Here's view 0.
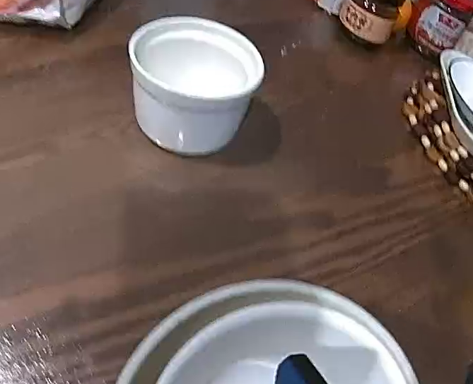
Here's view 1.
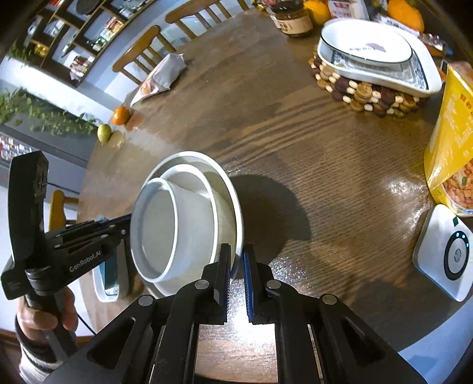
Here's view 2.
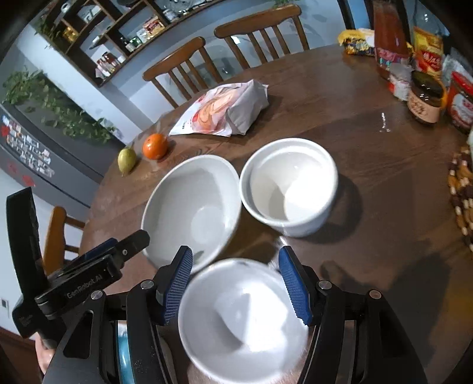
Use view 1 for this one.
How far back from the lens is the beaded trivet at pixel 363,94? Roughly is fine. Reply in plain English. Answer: 120 mm or so.
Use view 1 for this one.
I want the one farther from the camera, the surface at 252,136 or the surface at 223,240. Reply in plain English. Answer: The surface at 252,136 is deeper.
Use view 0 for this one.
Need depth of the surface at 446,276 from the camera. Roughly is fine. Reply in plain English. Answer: 293 mm.
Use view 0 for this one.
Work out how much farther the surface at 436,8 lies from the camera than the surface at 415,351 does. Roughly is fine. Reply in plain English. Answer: Just about 179 mm.
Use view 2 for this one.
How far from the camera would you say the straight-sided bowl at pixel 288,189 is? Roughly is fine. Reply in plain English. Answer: The camera is 191 mm from the straight-sided bowl at pixel 288,189.
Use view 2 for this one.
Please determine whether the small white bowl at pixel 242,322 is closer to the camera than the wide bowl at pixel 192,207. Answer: yes
